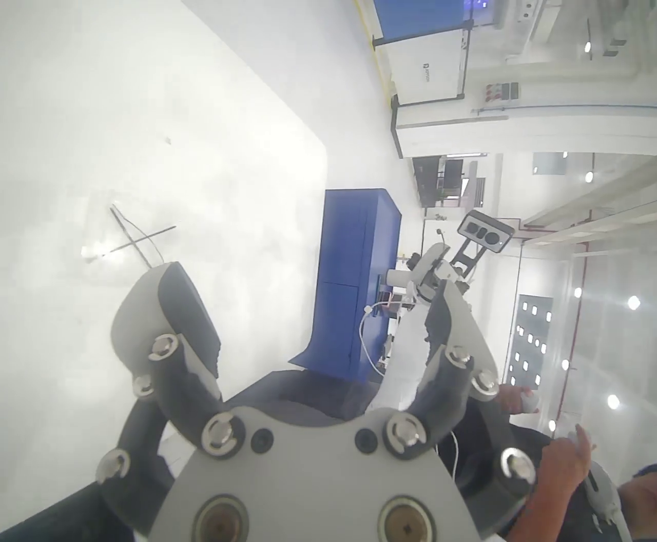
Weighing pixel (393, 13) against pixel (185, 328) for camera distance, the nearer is pixel (185, 328).
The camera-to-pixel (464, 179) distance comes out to 589 centimeters.
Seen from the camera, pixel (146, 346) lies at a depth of 7 centimeters.
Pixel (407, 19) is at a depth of 259 centimeters.
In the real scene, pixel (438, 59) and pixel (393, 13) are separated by 93 centimeters, point to point.
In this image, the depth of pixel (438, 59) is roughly 306 centimeters.
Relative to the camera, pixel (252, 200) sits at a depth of 46 centimeters.
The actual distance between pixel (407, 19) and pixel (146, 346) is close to 396 centimeters.
